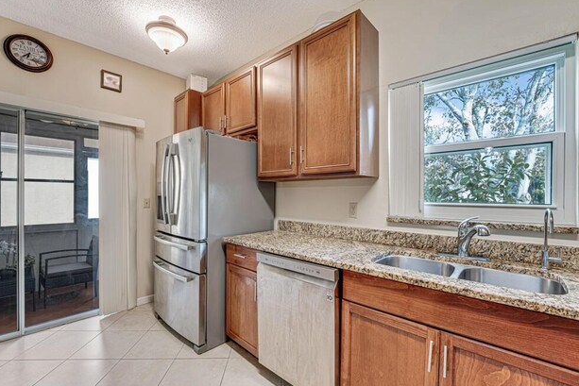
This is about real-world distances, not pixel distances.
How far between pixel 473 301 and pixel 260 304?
47.7 inches

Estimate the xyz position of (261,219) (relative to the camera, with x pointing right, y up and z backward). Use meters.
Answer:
(-0.26, -0.24, -2.46)

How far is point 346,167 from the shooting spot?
1728mm

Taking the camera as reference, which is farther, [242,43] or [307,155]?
[242,43]

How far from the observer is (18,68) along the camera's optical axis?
2257mm

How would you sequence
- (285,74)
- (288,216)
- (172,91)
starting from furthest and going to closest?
(172,91) → (288,216) → (285,74)

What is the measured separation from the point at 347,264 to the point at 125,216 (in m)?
2.47

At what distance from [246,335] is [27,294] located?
2021 mm

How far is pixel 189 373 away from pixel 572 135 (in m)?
2.57

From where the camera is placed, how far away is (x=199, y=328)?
6.61 feet

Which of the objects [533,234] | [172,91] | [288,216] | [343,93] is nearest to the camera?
[533,234]

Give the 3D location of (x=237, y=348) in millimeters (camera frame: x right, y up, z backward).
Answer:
(-403, -1215, -2097)

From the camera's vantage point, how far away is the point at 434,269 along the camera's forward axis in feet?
4.77

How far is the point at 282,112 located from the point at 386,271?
4.62 feet

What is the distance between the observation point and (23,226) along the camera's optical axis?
2327mm

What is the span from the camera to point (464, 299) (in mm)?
1002

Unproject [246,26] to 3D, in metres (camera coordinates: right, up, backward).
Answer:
(-0.37, 1.42, -2.33)

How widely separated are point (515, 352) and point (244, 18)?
2614 mm

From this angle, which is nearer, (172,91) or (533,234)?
(533,234)

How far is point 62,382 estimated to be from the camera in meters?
1.72

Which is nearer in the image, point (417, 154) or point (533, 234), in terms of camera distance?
point (533, 234)

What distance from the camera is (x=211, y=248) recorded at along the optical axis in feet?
6.73

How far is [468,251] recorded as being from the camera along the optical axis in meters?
1.49
